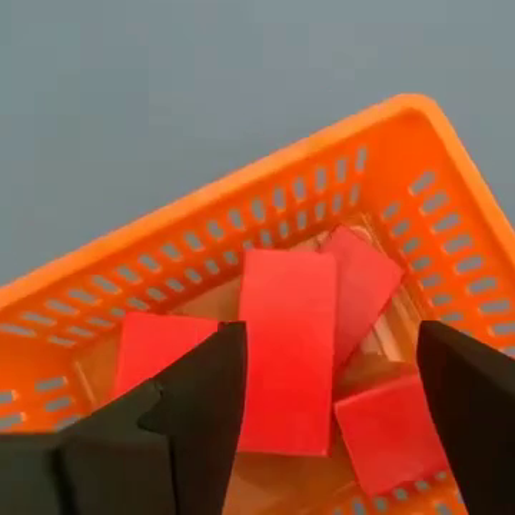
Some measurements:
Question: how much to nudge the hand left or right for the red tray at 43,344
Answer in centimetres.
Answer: 8.6 cm to the left.

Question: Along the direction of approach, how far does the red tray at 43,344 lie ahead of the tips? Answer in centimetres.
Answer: 2.9 cm.

